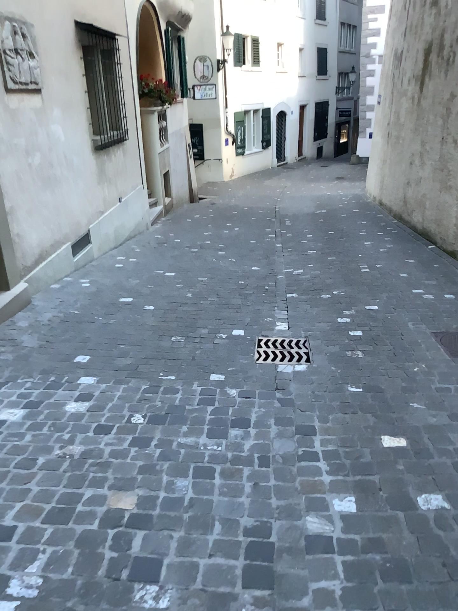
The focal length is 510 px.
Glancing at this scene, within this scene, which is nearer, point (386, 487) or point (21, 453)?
point (386, 487)

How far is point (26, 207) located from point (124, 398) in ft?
8.58

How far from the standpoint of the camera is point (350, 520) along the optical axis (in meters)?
1.83

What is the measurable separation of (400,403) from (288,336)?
1216 mm

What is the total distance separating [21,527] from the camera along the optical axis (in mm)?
1800

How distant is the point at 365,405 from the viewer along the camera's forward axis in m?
2.67

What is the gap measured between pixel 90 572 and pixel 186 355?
1.86 meters

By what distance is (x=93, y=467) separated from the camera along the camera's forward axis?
2148 millimetres

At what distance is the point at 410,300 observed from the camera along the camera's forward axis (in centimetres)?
441

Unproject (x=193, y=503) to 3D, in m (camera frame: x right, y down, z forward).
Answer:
(-0.13, 0.78, 1.94)

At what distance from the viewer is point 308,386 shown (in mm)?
2941

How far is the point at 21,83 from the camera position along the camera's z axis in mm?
4539

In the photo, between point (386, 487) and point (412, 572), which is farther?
point (386, 487)

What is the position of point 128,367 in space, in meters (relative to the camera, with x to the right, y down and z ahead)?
(-0.62, 0.43, 3.21)

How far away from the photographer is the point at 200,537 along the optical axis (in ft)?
5.80

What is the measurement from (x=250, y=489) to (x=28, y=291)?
3.56 meters

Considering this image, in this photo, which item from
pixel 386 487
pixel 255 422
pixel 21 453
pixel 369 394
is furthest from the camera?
pixel 369 394

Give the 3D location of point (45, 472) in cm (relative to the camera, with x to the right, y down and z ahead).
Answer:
(-76, 72, 212)

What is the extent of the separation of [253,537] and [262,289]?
3306mm

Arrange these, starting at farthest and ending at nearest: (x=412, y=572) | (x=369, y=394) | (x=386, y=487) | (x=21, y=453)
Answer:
(x=369, y=394)
(x=21, y=453)
(x=386, y=487)
(x=412, y=572)

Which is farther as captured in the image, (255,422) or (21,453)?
(255,422)

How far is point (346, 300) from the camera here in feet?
14.8

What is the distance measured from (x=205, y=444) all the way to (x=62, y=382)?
1.11 metres
